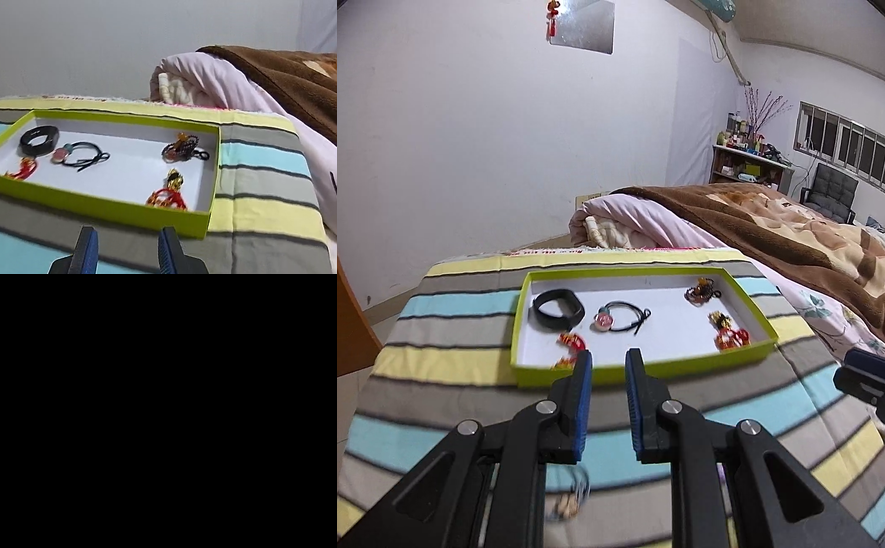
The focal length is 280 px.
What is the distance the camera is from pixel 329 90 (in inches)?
22.10

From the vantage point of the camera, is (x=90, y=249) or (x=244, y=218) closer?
(x=90, y=249)

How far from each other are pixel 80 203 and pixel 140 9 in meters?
1.221

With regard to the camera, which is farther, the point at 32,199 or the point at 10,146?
the point at 10,146

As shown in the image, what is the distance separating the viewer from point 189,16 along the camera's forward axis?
4.432 ft

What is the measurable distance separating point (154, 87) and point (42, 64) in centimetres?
70.8

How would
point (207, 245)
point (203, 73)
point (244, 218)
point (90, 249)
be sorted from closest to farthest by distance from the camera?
point (90, 249)
point (207, 245)
point (244, 218)
point (203, 73)

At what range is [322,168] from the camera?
392mm

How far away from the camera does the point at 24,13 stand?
1062 mm

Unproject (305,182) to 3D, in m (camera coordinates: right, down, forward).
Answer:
(0.167, 0.049, 0.304)

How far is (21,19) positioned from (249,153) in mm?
1193

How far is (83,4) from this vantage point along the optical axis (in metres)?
1.145

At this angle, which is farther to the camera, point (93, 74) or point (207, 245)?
point (93, 74)

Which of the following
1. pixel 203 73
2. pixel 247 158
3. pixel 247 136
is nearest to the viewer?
pixel 247 158

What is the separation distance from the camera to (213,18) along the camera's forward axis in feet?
4.586

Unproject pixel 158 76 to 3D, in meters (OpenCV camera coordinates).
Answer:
(-0.027, -0.177, 0.806)

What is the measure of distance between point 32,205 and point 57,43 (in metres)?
1.130

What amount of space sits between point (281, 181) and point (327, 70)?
1.951ft

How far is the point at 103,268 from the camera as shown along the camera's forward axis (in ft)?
0.679

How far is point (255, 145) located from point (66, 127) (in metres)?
0.269

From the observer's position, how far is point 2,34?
1.065 meters

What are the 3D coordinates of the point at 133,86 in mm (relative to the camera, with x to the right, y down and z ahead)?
(-177, -264, 1442)

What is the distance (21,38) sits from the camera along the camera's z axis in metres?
1.114
